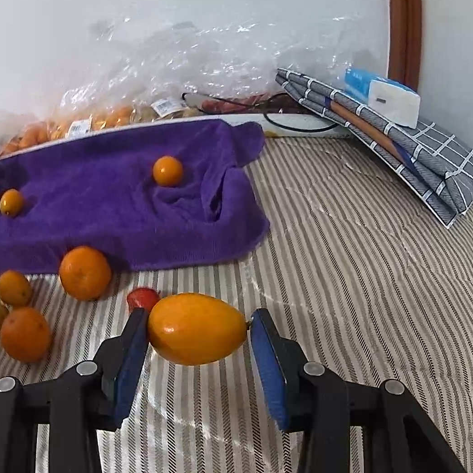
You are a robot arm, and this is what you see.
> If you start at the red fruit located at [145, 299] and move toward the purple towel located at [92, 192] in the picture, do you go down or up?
Up
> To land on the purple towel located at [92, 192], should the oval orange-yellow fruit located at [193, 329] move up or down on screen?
Up
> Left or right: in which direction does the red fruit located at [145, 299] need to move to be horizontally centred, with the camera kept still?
Right
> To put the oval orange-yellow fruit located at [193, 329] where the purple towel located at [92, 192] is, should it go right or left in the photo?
Left
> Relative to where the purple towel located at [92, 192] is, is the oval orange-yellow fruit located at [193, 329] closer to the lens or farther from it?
Closer
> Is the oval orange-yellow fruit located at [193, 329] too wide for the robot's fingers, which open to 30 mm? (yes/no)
Yes
